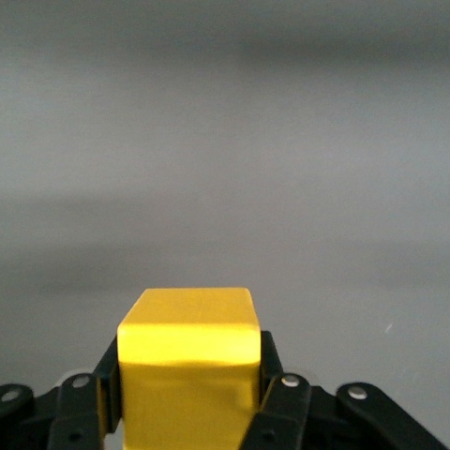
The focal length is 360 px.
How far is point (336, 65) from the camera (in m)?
0.378
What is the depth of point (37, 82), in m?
0.380
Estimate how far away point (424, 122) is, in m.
0.394
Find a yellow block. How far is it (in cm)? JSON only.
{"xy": [187, 341], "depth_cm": 12.1}
